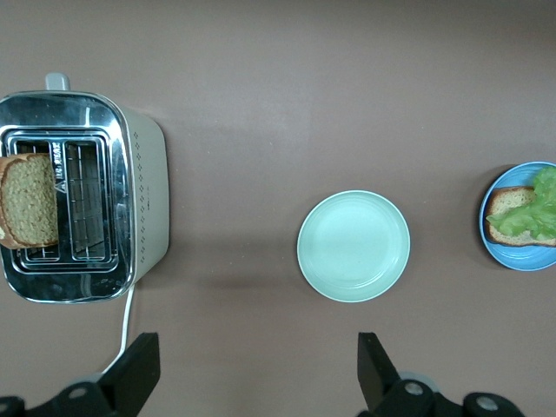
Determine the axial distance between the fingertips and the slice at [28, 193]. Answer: 21.0 centimetres
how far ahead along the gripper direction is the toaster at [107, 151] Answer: 22.8 centimetres
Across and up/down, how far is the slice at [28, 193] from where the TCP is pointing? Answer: left by 26.9 centimetres and up by 6.5 centimetres
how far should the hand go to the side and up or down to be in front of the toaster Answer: left by 18.8 centimetres and up by 11.2 centimetres
